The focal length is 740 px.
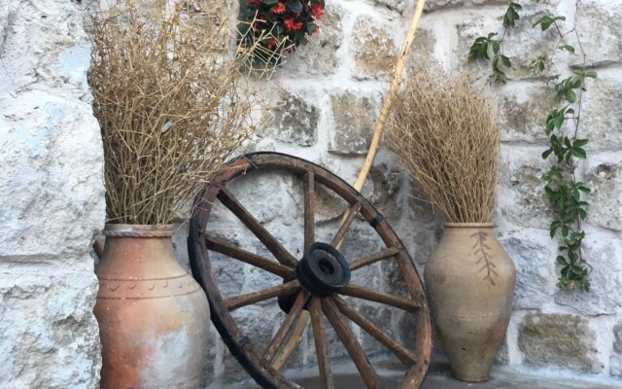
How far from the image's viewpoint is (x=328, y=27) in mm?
2592

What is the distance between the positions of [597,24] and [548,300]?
0.93m

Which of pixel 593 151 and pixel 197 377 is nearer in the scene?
pixel 197 377

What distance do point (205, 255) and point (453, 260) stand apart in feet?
2.79

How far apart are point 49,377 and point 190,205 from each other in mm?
788

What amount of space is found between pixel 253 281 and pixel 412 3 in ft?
4.31

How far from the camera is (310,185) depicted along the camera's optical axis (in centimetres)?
230

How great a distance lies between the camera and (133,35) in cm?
158

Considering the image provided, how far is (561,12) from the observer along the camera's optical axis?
8.34 feet

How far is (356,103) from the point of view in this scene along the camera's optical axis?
2.66m

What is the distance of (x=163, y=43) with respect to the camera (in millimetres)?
1613

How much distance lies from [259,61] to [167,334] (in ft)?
3.56

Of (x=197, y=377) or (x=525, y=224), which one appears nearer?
(x=197, y=377)

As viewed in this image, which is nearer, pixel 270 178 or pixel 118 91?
pixel 118 91

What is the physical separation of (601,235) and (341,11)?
117cm

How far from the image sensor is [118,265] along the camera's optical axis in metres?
1.54

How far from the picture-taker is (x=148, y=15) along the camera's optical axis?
1.71 metres

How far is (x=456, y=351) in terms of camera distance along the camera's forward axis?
7.85 feet

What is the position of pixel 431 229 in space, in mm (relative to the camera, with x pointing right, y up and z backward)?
(453, -134, -2795)

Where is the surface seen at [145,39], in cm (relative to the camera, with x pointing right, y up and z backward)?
(-36, 34, -161)

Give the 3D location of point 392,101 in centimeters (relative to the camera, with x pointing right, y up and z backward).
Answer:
(28, 32, -253)
